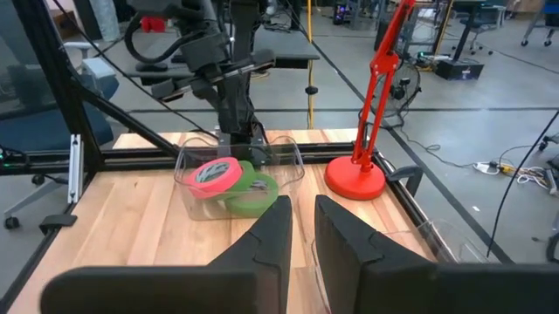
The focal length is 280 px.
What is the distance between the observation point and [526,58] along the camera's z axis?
505.0 centimetres

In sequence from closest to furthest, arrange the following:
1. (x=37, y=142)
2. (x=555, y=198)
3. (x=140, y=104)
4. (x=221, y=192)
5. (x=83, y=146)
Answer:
(x=221, y=192)
(x=83, y=146)
(x=37, y=142)
(x=555, y=198)
(x=140, y=104)

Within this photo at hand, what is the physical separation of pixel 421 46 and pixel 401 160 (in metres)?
3.50

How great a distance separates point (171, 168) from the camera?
0.72 metres

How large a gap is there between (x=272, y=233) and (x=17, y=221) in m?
2.07

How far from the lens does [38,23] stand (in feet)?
1.64

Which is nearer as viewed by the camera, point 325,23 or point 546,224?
point 546,224

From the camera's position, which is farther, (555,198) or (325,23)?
(325,23)

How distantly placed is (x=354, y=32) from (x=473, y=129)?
435.0 centimetres

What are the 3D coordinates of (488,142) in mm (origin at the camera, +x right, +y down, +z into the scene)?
(2019, -154, 2669)

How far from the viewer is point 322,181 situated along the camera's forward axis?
2.325 feet

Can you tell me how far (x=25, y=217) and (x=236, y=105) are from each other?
187.1 centimetres

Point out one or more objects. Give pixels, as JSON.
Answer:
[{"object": "green ring", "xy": [254, 194]}]

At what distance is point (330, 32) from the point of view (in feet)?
20.61

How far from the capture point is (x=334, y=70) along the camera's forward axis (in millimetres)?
4287

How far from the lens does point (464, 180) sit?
217.5cm

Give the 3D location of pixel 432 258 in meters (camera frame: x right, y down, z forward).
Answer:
(0.298, 0.191, 0.536)

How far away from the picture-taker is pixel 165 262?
1.643ft
